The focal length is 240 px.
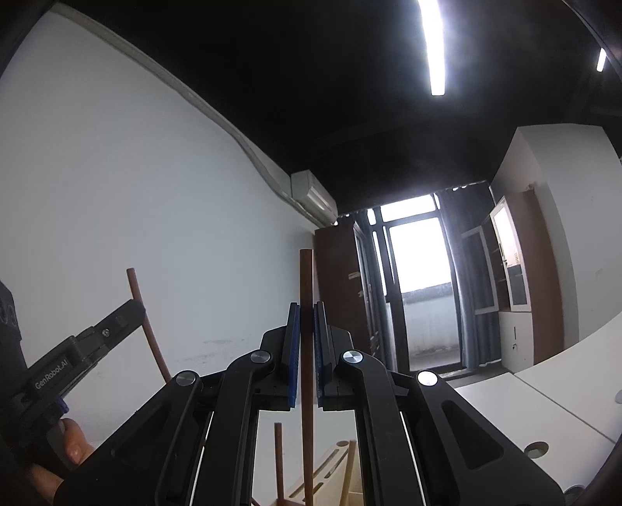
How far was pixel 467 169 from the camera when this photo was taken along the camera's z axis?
2.349 meters

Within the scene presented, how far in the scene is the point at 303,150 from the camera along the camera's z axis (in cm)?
219.4

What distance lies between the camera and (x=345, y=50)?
46.15 inches

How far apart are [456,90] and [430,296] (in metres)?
2.380

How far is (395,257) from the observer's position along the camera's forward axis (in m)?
3.001

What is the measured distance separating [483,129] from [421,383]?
112.05 inches

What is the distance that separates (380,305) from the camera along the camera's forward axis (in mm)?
2783

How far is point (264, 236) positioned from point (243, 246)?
25.9 cm

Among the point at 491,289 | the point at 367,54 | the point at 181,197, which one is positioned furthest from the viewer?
the point at 491,289

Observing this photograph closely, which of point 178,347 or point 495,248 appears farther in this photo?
point 495,248

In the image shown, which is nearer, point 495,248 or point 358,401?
point 358,401

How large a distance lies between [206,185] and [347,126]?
59.18 inches

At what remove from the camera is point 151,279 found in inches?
28.54

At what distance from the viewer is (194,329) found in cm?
86.8

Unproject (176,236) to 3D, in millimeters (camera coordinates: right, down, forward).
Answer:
(-568, -70, 879)

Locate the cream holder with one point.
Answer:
[330, 478]

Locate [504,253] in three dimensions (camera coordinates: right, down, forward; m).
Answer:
(1.794, 0.000, 1.693)

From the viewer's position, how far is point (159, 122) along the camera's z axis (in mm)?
801
